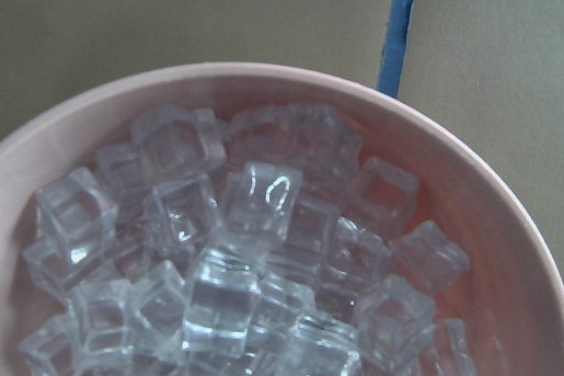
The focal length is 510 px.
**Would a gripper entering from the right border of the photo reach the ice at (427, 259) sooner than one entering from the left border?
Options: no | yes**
yes

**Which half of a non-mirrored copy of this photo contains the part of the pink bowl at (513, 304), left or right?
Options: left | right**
right

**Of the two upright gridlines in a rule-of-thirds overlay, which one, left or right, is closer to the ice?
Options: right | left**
right

